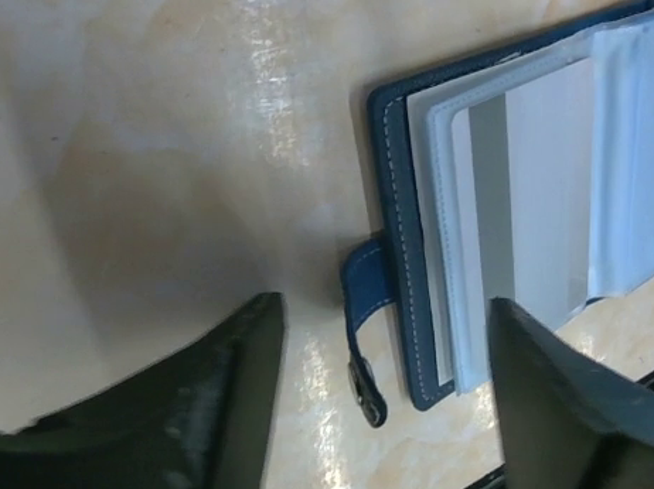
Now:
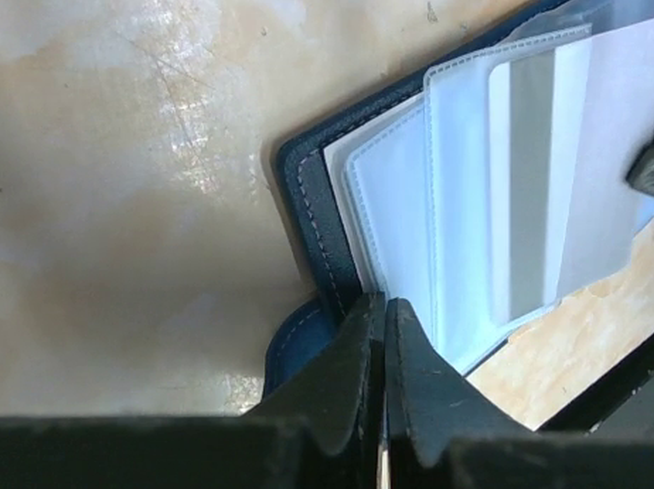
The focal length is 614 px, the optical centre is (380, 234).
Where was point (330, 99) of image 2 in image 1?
[434, 46]
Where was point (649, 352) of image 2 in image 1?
out of view
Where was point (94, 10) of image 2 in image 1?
out of view
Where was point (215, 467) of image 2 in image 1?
on the gripper
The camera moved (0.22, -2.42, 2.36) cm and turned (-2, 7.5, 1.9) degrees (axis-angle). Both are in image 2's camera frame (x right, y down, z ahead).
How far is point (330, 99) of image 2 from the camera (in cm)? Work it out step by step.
In image 1: (434, 46)
Lens distortion: small
Corrected for the turn = (434, 46) rotated by (2, -7.5, -1.9) degrees = (347, 22)
Disparity in y = 22 - 99 = -77 px
Pixels from centre = 22 - 234 = -212 px
Depth = (focal length * move down - pixels from centre * move ahead) / disparity = (614 * (-2.42) - (-212) * 2.36) / (-77) = (-1485.88 - (-500.32)) / (-77) = -985.56 / (-77) = 12.8 cm
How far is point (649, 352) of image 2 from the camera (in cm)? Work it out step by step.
In image 1: out of view, so can't triangulate
Estimated depth ~ 34.3 cm
